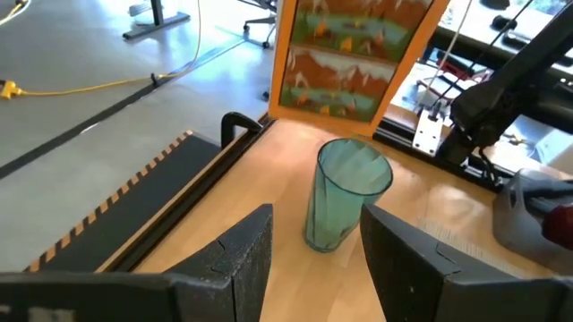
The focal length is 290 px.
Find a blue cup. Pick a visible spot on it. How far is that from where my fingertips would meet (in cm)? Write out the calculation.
Where the fingertips would meet: pixel (316, 214), depth ≈ 11.0 cm
Blue cup: pixel (353, 173), depth ≈ 38.6 cm
Ahead = object depth - fingertip depth = 38.6 - 11.0 = 27.6 cm
Right of the fingertips ≈ 7.5 cm
Down from the fingertips ≈ -0.7 cm
Straight-line distance = √(ahead² + right² + down²) = √(27.6² + 7.5² + (-0.7)²) = 28.6 cm
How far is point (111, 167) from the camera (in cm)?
149.6
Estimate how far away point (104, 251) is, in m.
1.168
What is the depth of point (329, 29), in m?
0.367
